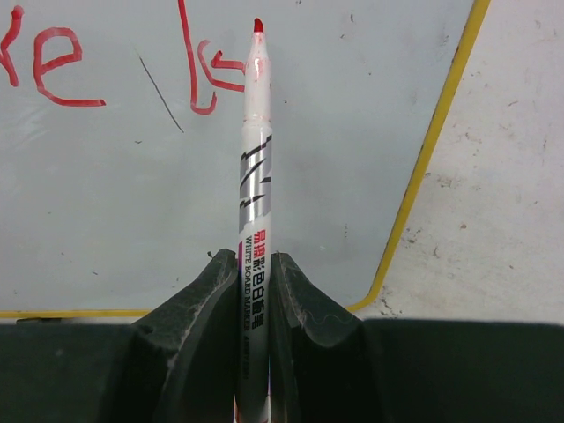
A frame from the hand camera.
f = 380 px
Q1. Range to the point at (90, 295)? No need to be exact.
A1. 21 centimetres.

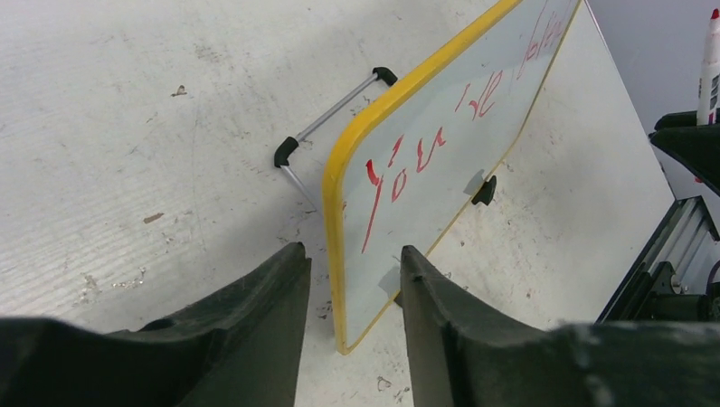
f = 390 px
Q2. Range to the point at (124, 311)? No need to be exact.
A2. 24 centimetres.

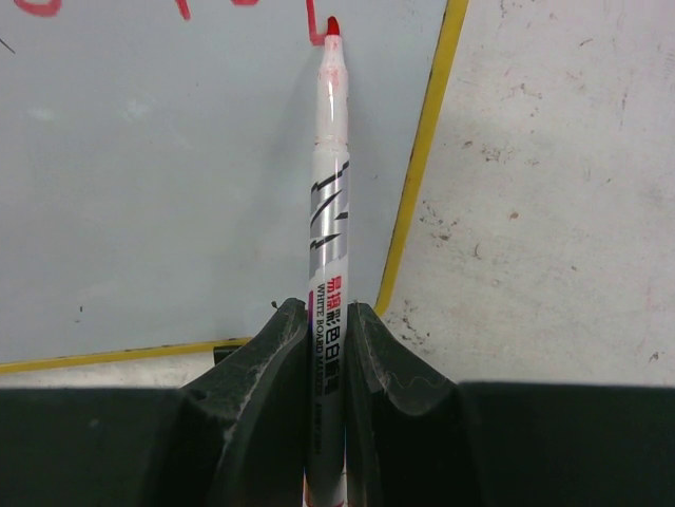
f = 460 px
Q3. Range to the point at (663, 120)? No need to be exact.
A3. 26 centimetres.

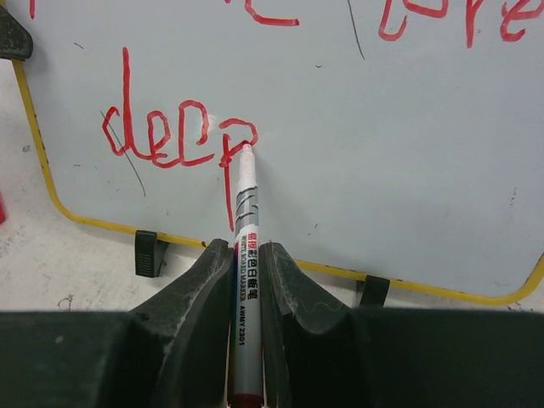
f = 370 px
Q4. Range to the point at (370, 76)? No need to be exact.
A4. 17 centimetres.

